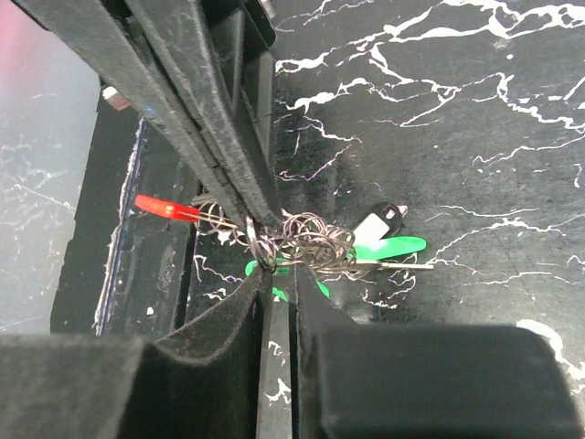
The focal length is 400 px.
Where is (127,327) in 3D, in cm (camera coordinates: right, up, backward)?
(-11.8, -7.8, -28.5)

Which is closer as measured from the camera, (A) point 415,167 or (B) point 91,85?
(A) point 415,167

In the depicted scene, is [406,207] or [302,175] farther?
[302,175]

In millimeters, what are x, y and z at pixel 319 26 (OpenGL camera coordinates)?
(21, 146, -299)

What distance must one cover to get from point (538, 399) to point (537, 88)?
0.801 ft

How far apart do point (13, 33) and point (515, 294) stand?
0.600m

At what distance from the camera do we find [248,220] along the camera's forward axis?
5.03 inches

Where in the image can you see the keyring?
[306,245]

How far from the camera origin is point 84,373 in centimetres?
3.1

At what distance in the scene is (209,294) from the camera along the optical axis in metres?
0.264

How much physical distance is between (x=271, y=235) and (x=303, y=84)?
0.600 feet

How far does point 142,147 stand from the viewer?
334 mm

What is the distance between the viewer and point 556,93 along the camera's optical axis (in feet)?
0.712

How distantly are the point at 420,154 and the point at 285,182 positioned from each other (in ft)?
0.290

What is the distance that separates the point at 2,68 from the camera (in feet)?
1.548

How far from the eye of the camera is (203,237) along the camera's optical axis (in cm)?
28.1

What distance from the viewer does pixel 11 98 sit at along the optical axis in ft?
1.453

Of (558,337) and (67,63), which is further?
(67,63)
